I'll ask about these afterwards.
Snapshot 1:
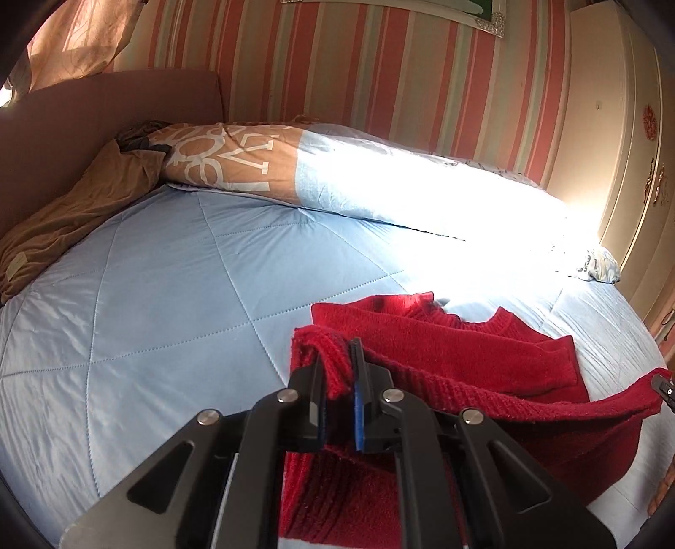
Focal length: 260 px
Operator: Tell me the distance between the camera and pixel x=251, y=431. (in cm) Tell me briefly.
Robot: Approximately 6.0 centimetres.
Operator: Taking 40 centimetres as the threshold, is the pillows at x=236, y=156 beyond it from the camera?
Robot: Yes.
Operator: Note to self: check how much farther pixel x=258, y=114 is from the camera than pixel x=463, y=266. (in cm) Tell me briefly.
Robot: Something like 84.4 centimetres.
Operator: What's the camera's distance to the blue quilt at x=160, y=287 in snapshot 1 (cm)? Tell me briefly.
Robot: Somewhere near 34.4 centimetres.
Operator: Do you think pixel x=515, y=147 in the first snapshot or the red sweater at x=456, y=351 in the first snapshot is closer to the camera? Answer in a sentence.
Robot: The red sweater at x=456, y=351 in the first snapshot is the nearer one.
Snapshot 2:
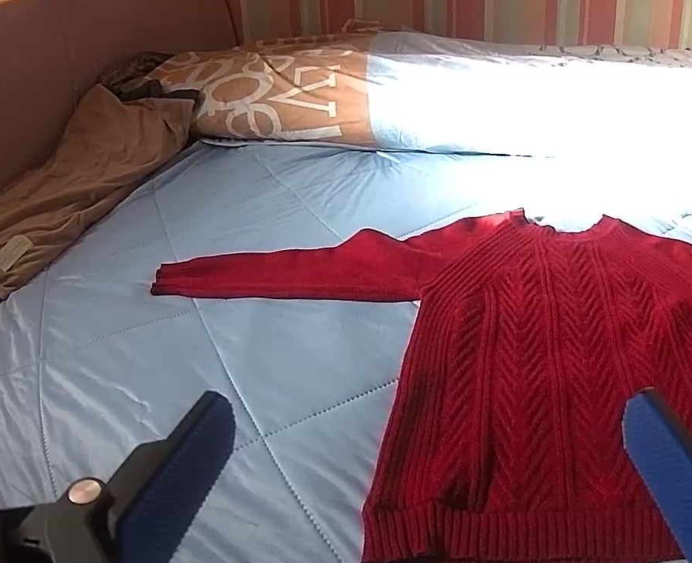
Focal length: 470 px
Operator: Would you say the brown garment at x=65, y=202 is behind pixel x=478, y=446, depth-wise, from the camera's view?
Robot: Yes.
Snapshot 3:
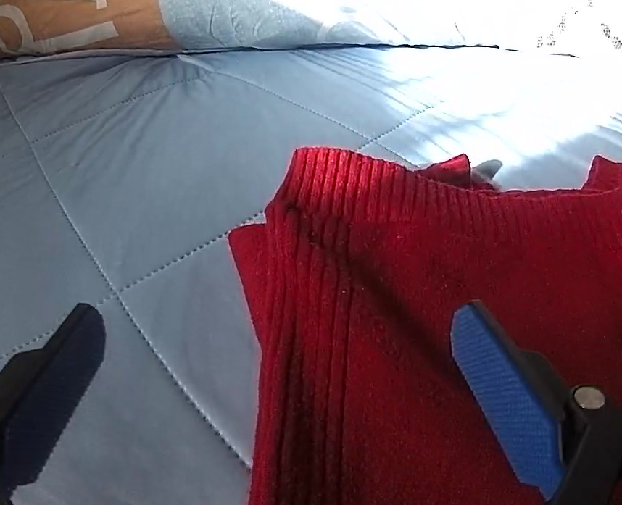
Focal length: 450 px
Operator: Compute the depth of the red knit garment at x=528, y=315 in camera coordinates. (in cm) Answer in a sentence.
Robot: Its depth is about 22.1 centimetres.
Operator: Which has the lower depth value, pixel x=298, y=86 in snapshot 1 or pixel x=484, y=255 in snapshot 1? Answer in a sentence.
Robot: Pixel x=484, y=255 in snapshot 1 is nearer the lens.
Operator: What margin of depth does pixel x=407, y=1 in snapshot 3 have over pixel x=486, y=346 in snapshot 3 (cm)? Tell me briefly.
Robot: 38.2 centimetres farther.
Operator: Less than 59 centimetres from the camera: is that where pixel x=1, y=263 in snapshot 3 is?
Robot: Yes.
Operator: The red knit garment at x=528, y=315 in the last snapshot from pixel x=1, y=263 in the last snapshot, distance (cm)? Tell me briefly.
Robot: About 35.8 centimetres.
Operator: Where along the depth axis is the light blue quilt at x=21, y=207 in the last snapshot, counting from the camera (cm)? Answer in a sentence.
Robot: That's 32.9 centimetres.
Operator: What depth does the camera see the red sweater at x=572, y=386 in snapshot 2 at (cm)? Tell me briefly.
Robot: About 43.1 centimetres from the camera.
